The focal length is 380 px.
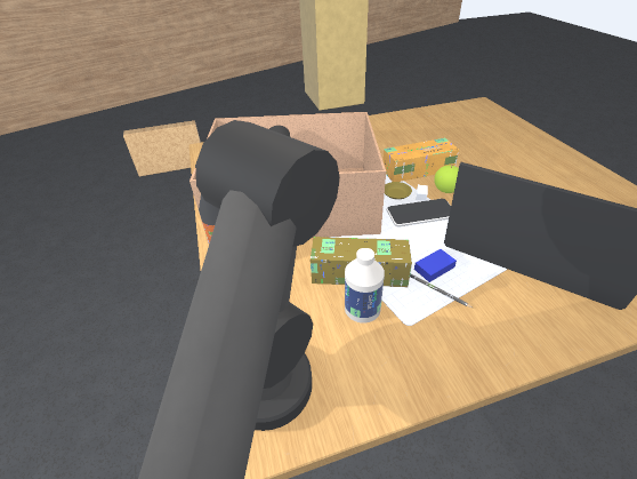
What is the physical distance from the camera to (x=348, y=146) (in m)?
1.067

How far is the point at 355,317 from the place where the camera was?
707mm

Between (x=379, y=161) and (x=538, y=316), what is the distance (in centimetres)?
43.1

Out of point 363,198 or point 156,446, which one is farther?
point 363,198

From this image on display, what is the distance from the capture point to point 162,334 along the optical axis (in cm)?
151.7

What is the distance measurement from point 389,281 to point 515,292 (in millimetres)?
248

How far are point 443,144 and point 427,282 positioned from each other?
1.578 ft

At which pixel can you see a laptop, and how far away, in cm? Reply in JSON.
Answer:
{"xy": [559, 234], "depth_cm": 67.5}

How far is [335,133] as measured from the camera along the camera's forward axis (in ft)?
3.407

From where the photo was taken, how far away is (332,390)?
2.031 ft

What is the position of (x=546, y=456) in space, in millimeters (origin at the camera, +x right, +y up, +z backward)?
(671, -639, -1133)

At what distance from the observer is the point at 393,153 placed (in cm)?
103.7

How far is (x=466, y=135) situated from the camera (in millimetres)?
1250

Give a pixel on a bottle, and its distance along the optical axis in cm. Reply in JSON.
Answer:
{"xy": [363, 287], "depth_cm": 64.8}

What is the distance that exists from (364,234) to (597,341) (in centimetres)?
48.2

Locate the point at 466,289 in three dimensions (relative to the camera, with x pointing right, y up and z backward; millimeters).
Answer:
(294, -100, -759)

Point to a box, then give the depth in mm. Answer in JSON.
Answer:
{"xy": [419, 159], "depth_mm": 1025}

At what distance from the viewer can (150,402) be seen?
1314mm

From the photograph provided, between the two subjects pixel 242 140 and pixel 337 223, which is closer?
pixel 242 140
